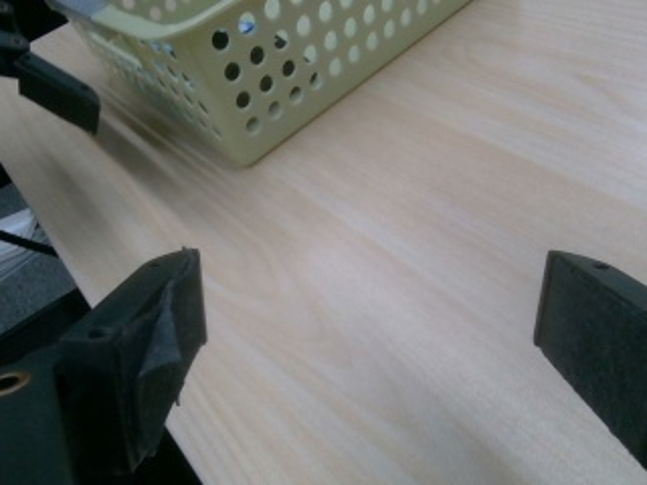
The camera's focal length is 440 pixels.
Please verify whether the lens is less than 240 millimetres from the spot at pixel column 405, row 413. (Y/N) Y
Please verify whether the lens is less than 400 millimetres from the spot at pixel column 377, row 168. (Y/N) Y
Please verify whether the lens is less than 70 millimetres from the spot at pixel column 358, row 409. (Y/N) N
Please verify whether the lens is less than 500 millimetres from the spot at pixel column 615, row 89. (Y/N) Y
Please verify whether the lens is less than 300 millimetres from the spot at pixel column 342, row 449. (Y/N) Y
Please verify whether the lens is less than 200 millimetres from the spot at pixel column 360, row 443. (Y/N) Y
